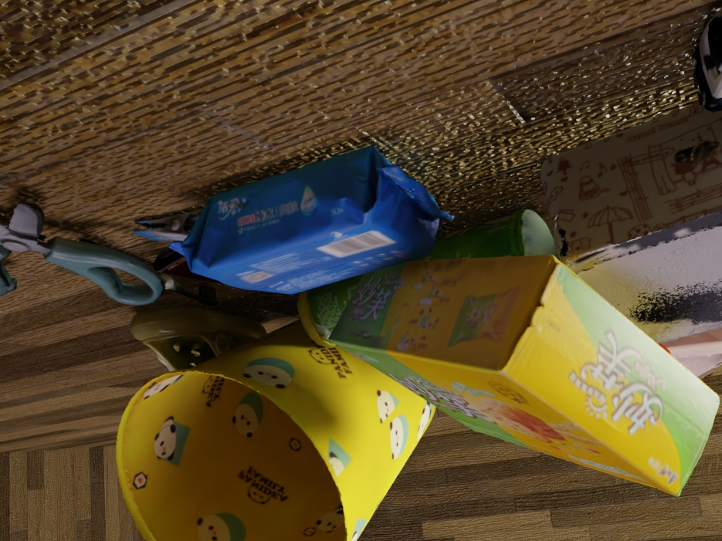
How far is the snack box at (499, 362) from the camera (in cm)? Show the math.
Edges: (363, 276), (710, 431)
Actual size parallel to the image plane ≈ 24.7 cm
Apparent size = √((710 − 363)² + (431 − 276)²) = 380 px
Focal length ≈ 710 px
Depth = focal length × actual size ÷ apparent size = 710 × 24.7 ÷ 380 = 46.1 cm
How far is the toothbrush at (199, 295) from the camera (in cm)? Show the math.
Edges: (79, 239), (217, 303)
Actual size parallel to the image plane ≈ 12.2 cm
Apparent size = √((217 − 79)² + (303 − 239)²) = 152 px
Depth = focal length × actual size ÷ apparent size = 710 × 12.2 ÷ 152 = 57.0 cm
